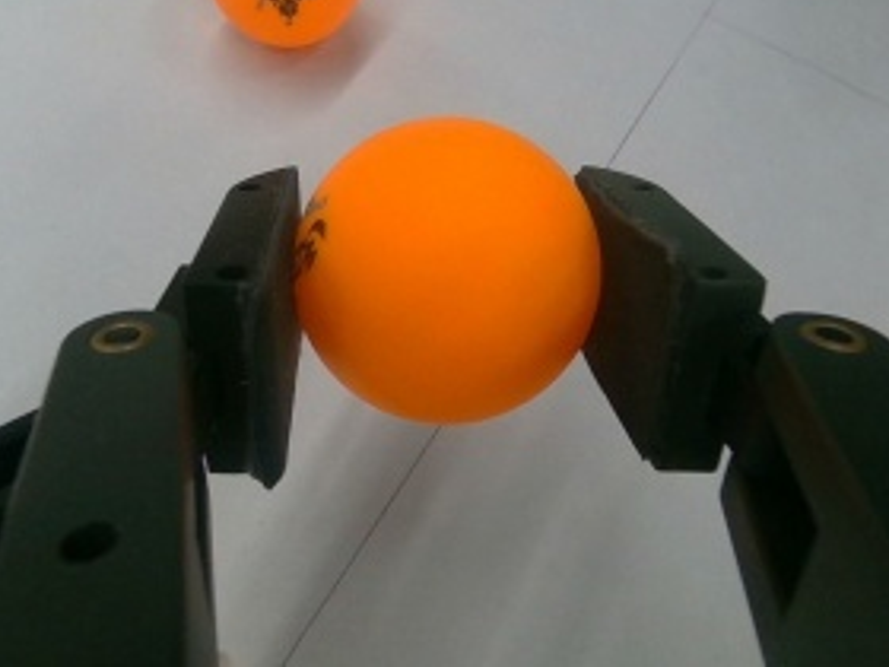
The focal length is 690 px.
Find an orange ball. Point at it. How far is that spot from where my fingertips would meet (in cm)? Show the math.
Where the fingertips would meet: pixel (423, 256), depth ≈ 10.8 cm
Orange ball: pixel (446, 242), depth ≈ 8.6 cm
Ahead = object depth - fingertip depth = 8.6 - 10.8 = -2.2 cm
Right of the fingertips ≈ 0.2 cm
Down from the fingertips ≈ -0.1 cm
Total distance = √(ahead² + right² + down²) = √((-2.2)² + 0.2² + (-0.1)²) = 2.2 cm
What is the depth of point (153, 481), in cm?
5.8
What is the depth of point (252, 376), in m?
0.082
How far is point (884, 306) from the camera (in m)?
0.163
